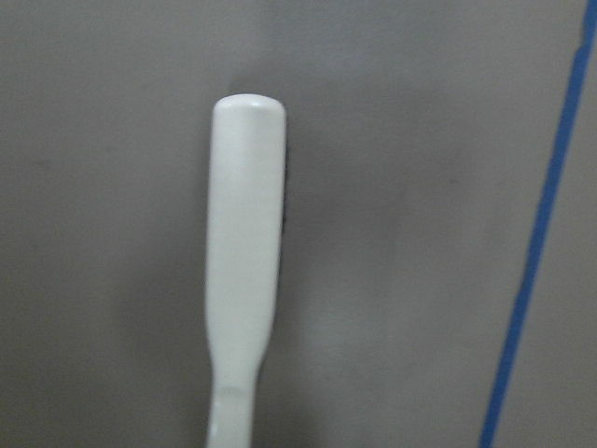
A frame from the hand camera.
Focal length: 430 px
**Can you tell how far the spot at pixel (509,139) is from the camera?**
0.283 m

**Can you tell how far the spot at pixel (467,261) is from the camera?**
0.293 m

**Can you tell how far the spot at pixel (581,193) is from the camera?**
0.286 m

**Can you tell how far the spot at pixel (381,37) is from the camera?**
0.277 m

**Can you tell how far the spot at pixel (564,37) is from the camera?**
0.275 m

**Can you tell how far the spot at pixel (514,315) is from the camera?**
0.296 m

